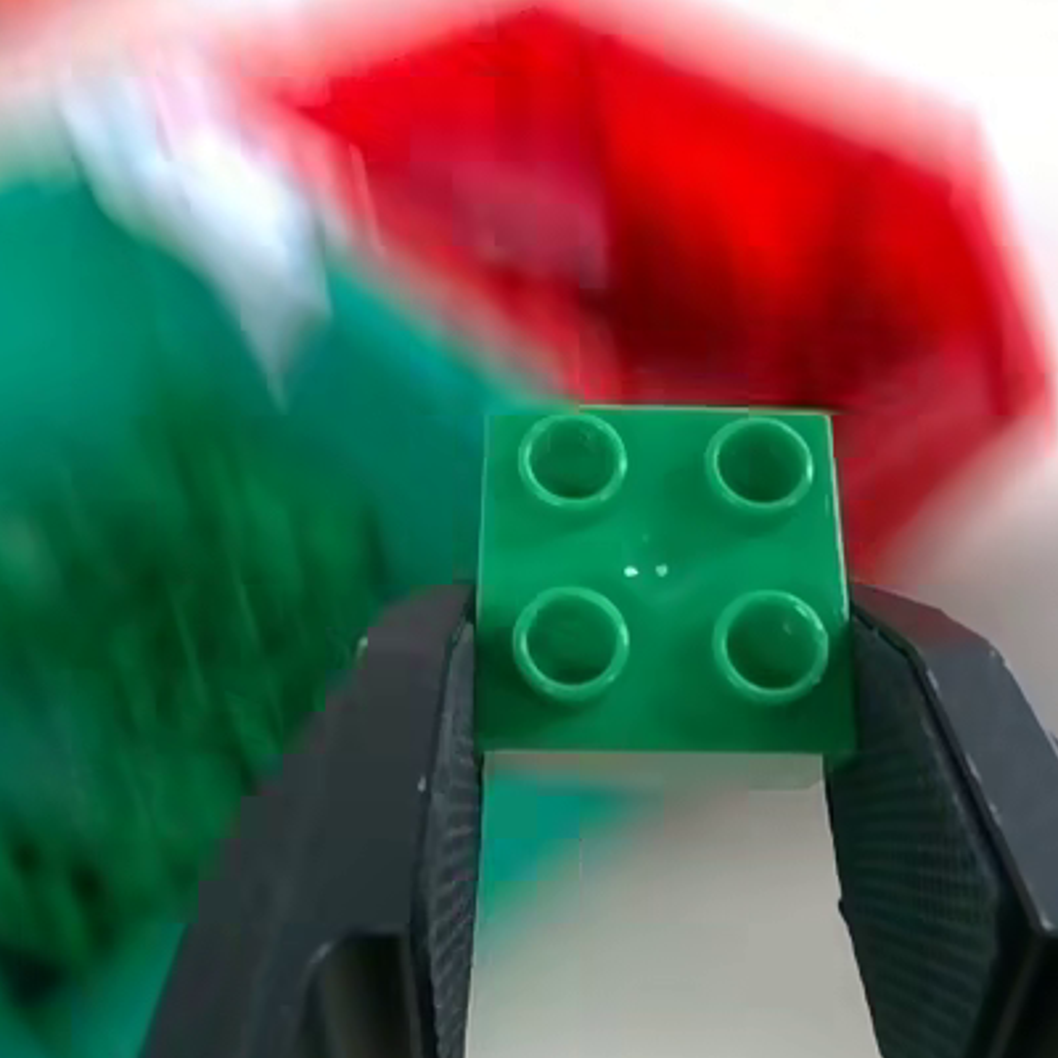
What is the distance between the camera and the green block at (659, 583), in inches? 3.5 in.
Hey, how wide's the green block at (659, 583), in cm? 3.1 cm.
